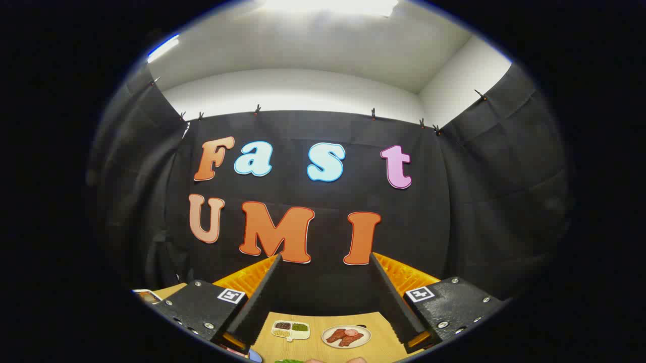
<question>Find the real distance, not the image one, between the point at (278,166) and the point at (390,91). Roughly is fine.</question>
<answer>95 inches.</answer>
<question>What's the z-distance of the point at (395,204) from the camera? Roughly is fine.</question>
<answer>29 inches.</answer>
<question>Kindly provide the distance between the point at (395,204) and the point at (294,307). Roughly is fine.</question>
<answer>29 inches.</answer>
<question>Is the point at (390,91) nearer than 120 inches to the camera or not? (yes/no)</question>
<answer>Yes.</answer>
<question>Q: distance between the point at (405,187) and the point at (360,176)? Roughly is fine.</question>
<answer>10 inches.</answer>
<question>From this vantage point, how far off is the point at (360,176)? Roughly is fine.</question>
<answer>31 inches.</answer>
